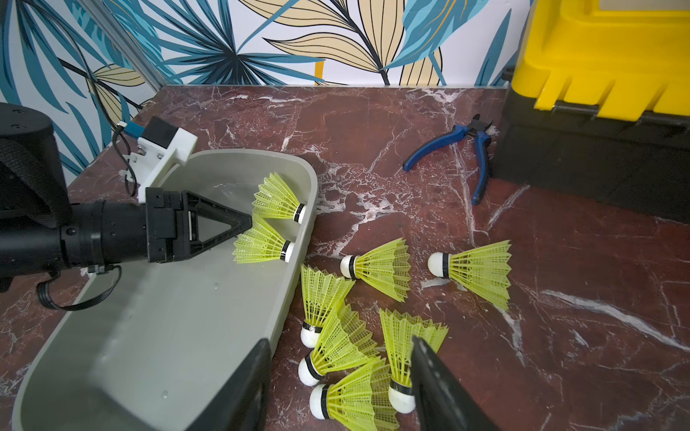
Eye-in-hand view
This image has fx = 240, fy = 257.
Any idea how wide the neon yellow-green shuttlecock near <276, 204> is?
It's about 57 millimeters across.
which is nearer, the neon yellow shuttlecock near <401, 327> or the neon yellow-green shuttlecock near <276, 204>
It's the neon yellow shuttlecock.
